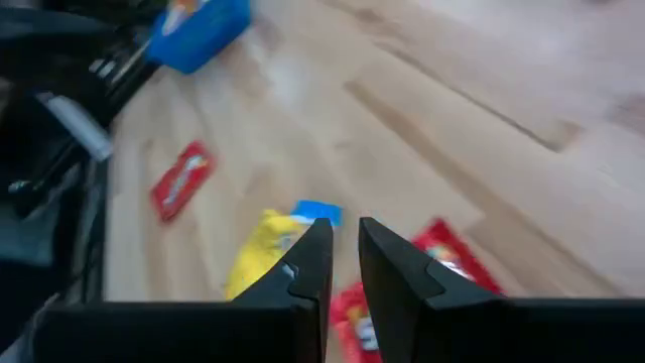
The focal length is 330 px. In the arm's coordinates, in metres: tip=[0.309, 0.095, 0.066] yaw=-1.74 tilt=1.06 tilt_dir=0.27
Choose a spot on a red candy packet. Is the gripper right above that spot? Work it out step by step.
Red candy packet: at (437, 241)
Going straight down, the gripper lands at: (435, 283)
Gap right in the image: about 0.005 m
Gap up in the image: about 0.020 m
Image right, in the arm's axes = (cos(yaw), sin(yaw)) = (cos(-1.74), sin(-1.74)) = (-0.168, -0.986)
Image up, in the arm's axes = (-sin(yaw), cos(yaw)) = (0.986, -0.168)
Move = gap right * image right + gap up * image up = 0.005 * (-0.168, -0.986) + 0.020 * (0.986, -0.168) = (0.019, -0.008) m
Goal = tip + move = (0.309, 0.095) + (0.019, -0.008) = (0.328, 0.087) m
Length of the move = sqrt(0.019^2 + (-0.008)^2) = 0.021 m
Lined up (within 0.02 m)? 0.021 >= 0.02, so no
